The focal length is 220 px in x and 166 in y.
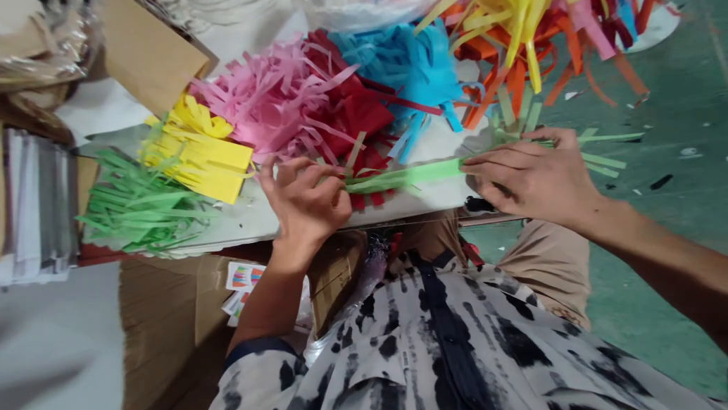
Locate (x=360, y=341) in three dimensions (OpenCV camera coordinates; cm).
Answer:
(-0.4, 24.9, 30.3)

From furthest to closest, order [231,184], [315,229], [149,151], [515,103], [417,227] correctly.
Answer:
[417,227]
[149,151]
[231,184]
[515,103]
[315,229]

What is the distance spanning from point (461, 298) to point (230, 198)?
430 mm

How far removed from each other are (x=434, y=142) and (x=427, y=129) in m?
0.027

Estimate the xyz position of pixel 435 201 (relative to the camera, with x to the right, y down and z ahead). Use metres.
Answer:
(0.103, -0.006, 0.321)

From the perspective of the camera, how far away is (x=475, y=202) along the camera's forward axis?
0.312 meters

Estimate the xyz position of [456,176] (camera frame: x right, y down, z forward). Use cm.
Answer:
(13.0, -5.2, 31.5)

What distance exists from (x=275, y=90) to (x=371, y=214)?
0.258m

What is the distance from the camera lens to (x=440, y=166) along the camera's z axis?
12.41 inches

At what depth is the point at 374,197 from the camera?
12.94 inches

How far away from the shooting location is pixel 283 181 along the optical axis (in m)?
0.246

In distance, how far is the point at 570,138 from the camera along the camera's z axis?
0.762 ft

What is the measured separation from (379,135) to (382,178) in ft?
0.283

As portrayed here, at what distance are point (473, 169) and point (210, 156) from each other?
38.5 centimetres

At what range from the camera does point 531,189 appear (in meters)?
0.231

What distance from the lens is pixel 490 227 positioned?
42.62 inches

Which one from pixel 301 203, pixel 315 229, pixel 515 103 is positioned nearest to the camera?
pixel 301 203

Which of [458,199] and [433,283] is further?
[433,283]

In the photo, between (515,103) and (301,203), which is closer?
(301,203)

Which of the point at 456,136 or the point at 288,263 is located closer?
the point at 288,263

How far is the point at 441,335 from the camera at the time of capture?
259 mm

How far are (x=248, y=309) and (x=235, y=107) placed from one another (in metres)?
0.378

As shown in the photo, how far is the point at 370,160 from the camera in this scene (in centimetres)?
33.2
